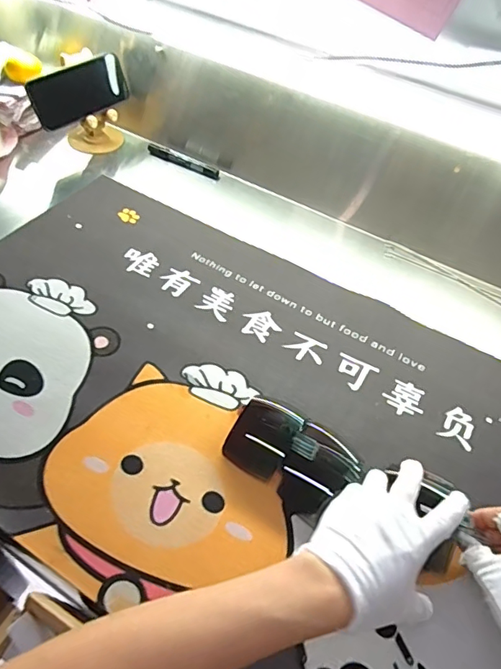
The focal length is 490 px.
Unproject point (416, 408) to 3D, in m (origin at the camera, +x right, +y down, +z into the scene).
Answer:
(0.192, 0.085, 0.574)

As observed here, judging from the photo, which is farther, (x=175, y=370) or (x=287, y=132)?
(x=287, y=132)

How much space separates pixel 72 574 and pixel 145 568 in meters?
0.062

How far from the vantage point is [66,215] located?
72.9cm

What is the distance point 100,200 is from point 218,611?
626 mm

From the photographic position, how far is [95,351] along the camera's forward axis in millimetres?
577

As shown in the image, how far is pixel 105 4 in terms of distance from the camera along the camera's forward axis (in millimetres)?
699

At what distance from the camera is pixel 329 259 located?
719 mm

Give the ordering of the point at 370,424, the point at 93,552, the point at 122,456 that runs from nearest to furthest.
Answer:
1. the point at 93,552
2. the point at 122,456
3. the point at 370,424

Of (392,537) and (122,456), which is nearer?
(392,537)

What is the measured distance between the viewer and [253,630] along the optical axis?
311mm

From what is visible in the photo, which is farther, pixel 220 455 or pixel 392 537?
pixel 220 455

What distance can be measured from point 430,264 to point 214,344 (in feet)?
1.191

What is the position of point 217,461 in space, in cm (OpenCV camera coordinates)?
(-3.4, 13.0, 50.8)

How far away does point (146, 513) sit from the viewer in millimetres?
470

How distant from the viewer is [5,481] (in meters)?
0.479

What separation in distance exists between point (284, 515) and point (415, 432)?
18.0 cm

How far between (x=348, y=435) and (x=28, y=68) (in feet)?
2.673

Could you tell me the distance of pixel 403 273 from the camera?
2.357 feet

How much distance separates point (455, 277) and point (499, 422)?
0.246 meters

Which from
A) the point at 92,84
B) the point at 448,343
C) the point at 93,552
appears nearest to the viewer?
the point at 93,552

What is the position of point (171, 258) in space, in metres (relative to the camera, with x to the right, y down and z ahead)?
(-0.112, -0.108, 0.694)

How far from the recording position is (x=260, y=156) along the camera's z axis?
0.885 meters
